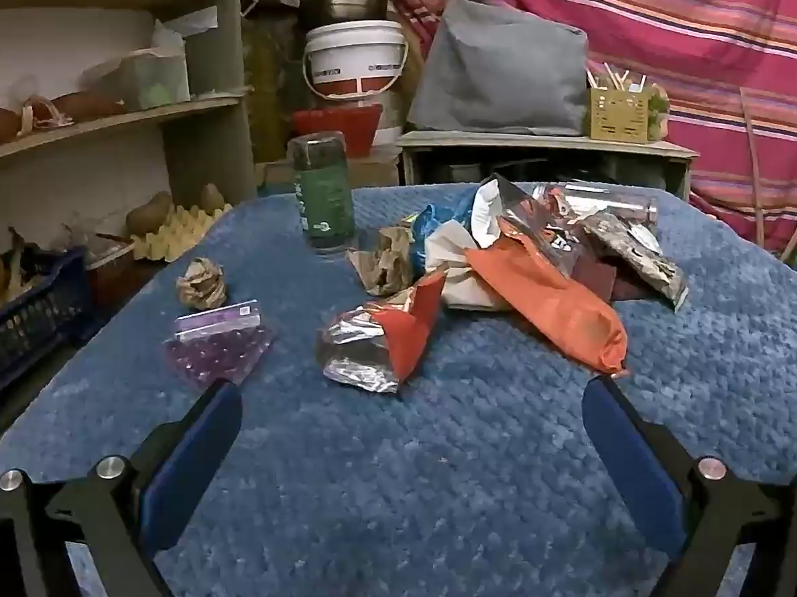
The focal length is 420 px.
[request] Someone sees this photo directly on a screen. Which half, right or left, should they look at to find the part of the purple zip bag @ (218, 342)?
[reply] left
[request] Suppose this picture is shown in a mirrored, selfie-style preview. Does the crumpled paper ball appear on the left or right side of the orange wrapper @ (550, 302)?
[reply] right
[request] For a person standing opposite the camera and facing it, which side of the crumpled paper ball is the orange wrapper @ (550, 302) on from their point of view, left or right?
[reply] left
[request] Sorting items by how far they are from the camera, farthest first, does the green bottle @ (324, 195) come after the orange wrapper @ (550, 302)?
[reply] no
